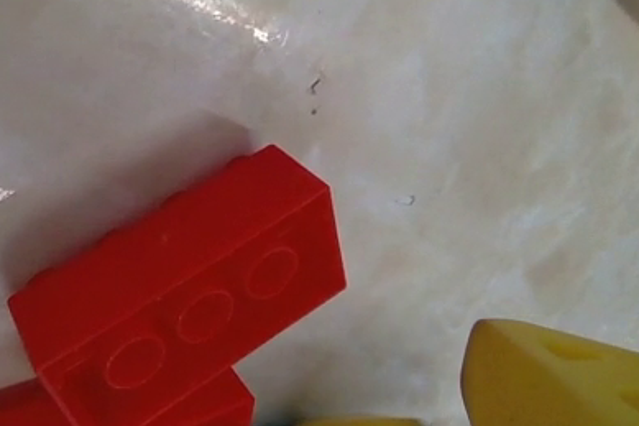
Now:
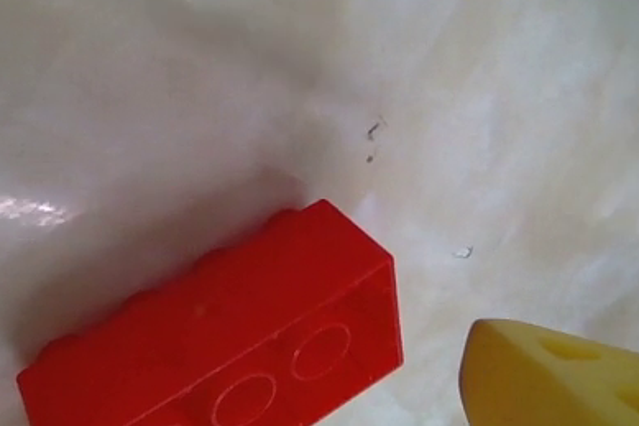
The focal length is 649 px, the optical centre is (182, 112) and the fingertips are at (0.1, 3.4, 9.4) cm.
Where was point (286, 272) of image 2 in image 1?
[239, 204]
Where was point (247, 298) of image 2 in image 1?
[205, 226]
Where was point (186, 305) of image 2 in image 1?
[153, 234]
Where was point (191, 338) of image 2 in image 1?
[157, 260]
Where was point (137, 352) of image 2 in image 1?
[111, 274]
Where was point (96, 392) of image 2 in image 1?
[77, 307]
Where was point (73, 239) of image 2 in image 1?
[54, 181]
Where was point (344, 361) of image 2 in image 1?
[293, 282]
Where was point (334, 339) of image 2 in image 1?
[283, 262]
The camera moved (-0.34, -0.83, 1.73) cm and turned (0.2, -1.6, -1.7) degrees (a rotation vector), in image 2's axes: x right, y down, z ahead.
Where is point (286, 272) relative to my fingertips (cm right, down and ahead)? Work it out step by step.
Same point in image 1: (239, 204)
Lens distortion: small
With the camera's turn undone = (239, 204) rotated by (-0.2, 1.6, 1.7) degrees = (255, 208)
Disparity in y = 208 − 272 = -64 px
Pixels from centre = 208 − 112 = 96 px
Depth = (focal length × move down − pixels from centre × move ahead) ÷ disparity = (649 × (-0.83) − 96 × 1.73) ÷ (-64) = (-538.67 − 166.08) ÷ (-64) = -704.75 ÷ (-64) = 11.0 cm
Right of the camera = (x − centre x) × depth ÷ focal length = (286 − 182) × 11.0 ÷ 649 = 1.8 cm
Down from the camera = (y − centre y) × depth ÷ focal length = (272 − 112) × 11.0 ÷ 649 = 2.7 cm
From the fingertips = (right, down, depth) − fingertips = (1.8, 2.7, 11.0) − (0.1, 3.4, 9.4) = (1.7, -0.7, 1.6) cm
Between the fingers? no
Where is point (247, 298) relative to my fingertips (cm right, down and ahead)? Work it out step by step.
Same point in image 1: (205, 226)
Lens distortion: small
With the camera's turn undone = (205, 226) rotated by (-0.2, 1.6, 1.7) degrees = (220, 229)
Disparity in y = 229 − 298 = -69 px
Pixels from centre = 229 − 112 = 117 px
Depth = (focal length × move down − pixels from centre × move ahead) ÷ disparity = (649 × (-0.83) − 117 × 1.73) ÷ (-69) = (-538.67 − 202.41) ÷ (-69) = -741.08 ÷ (-69) = 10.7 cm
Right of the camera = (x − centre x) × depth ÷ focal length = (247 − 182) × 10.7 ÷ 649 = 1.1 cm
Down from the camera = (y − centre y) × depth ÷ focal length = (298 − 112) × 10.7 ÷ 649 = 3.1 cm
From the fingertips = (right, down, depth) − fingertips = (1.1, 3.1, 10.7) − (0.1, 3.4, 9.4) = (1.0, -0.3, 1.3) cm
Between the fingers? maybe
